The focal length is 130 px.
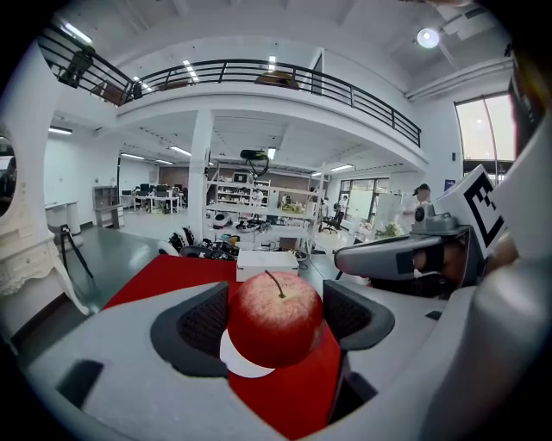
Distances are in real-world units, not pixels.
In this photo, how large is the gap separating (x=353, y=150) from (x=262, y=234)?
3.348 meters

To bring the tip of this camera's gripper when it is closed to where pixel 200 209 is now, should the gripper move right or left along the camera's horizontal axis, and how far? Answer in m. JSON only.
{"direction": "left", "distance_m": 1.255}

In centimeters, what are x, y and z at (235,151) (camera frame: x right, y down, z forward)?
(-159.5, -270.2, 470.7)

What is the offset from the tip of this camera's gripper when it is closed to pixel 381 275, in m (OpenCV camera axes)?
(0.092, 0.000, -0.012)

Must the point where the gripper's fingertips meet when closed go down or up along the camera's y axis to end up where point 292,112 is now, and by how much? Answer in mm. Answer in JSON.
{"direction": "up", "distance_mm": 1769}

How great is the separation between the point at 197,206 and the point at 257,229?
111.0cm

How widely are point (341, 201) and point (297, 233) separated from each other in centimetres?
418.4

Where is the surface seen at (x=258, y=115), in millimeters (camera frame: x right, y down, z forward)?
(-297, -1730, 1833)

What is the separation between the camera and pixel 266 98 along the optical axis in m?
1.638

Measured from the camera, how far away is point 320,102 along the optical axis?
165.4cm

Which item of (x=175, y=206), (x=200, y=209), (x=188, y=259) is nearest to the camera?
(x=188, y=259)

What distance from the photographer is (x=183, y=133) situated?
2848 mm

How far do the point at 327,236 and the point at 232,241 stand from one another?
327.8 cm

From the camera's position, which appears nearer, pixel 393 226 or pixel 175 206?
pixel 393 226

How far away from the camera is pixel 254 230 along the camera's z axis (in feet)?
7.424

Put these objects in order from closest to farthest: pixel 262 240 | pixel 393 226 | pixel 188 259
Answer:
1. pixel 188 259
2. pixel 393 226
3. pixel 262 240

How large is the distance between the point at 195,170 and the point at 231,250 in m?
1.427

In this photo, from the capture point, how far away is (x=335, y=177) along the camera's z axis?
5.666 metres

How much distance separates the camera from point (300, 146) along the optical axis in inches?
146.49

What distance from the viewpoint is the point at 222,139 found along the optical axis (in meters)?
3.541

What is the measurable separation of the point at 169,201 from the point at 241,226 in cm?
481.4

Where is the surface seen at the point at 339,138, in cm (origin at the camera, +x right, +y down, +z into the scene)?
(154.4, -197.8, 269.8)

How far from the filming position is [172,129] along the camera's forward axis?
8.146 feet

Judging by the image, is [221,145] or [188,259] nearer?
[188,259]

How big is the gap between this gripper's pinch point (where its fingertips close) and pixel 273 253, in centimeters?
49.8

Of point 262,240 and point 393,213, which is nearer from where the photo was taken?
point 262,240

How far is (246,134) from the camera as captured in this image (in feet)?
10.388
